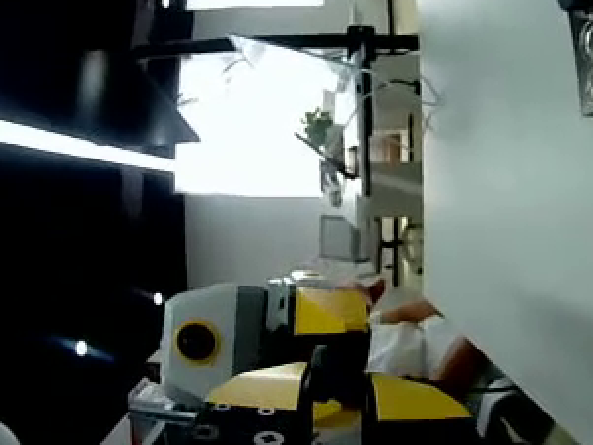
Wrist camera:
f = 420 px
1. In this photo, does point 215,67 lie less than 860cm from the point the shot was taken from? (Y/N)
Y
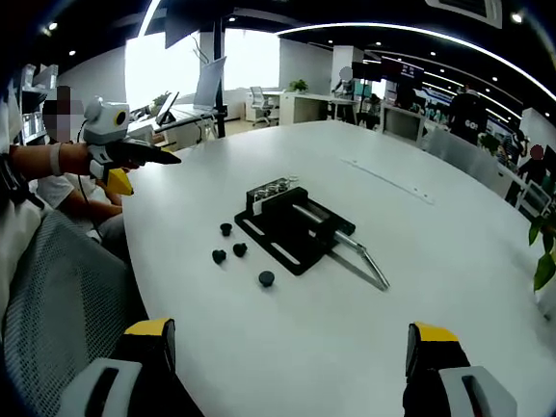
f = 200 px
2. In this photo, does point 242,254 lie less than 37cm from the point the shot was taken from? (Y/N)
Y
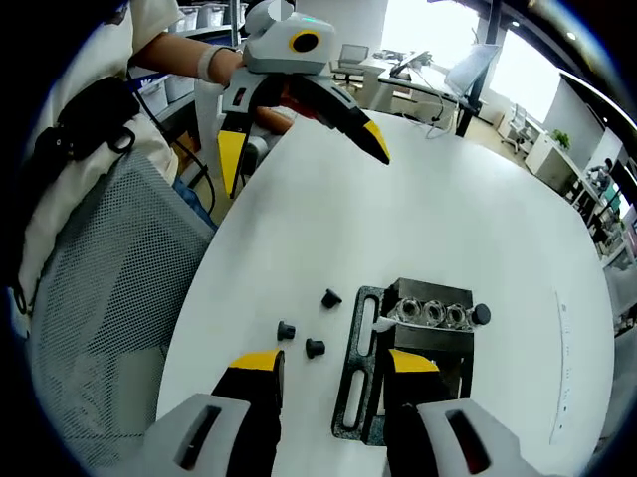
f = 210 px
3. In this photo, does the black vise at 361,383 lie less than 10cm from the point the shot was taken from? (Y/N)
N
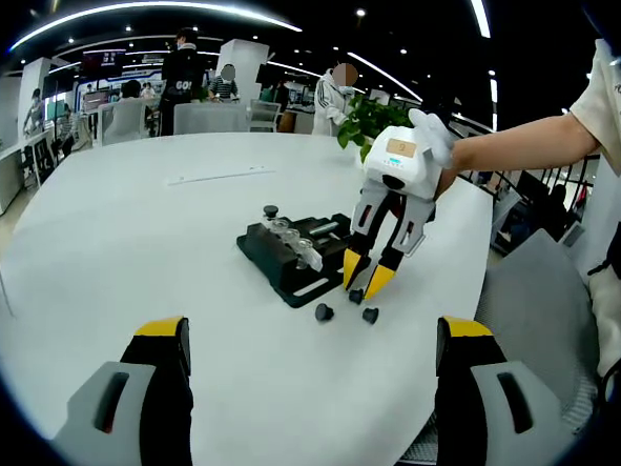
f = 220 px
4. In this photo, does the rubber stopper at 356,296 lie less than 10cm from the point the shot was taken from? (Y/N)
N
